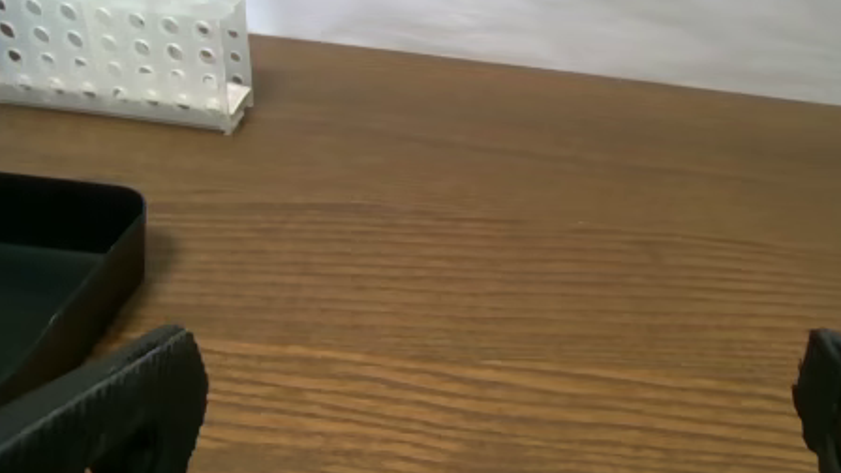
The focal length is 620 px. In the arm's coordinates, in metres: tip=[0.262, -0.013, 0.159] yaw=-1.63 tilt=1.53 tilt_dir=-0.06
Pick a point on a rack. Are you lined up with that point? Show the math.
Rack: at (100, 42)
Going straight down, the gripper lands: below the image
Error right in the image ≈ -0.270 m
Error up in the image ≈ 0.330 m
Image right, in the arm's axes = (cos(yaw), sin(yaw)) = (cos(-1.63), sin(-1.63)) = (-0.059, -0.998)
Image up, in the arm's axes = (-sin(yaw), cos(yaw)) = (0.998, -0.059)
Move = error right × image right + error up × image up = -0.270 × (-0.059, -0.998) + 0.330 × (0.998, -0.059) = (0.345, 0.250) m
New position = tip + move = (0.262, -0.013) + (0.345, 0.250) = (0.607, 0.237) m
Distance to move = √(0.345² + 0.250²) = 0.426 m
Lined up (within 0.02 m)? 0.426 ≥ 0.02, so no
